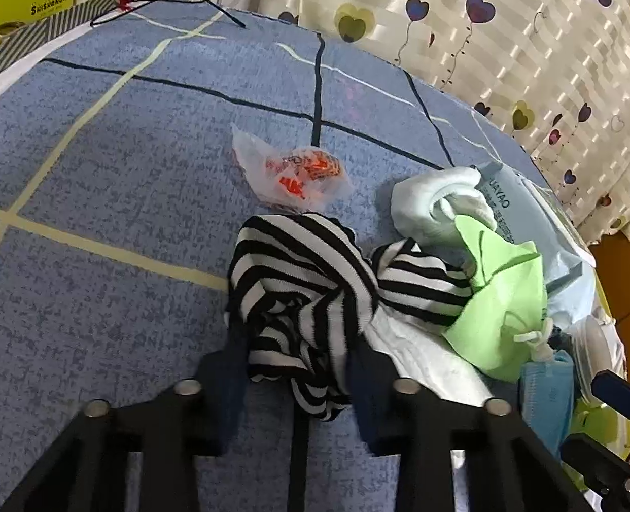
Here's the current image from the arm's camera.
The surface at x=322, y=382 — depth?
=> 10.4 centimetres
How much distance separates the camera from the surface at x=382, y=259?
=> 13.7 centimetres
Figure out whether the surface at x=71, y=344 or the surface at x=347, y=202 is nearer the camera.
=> The surface at x=71, y=344
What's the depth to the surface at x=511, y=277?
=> 14.3 centimetres
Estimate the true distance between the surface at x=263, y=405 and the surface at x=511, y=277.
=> 13.7 centimetres
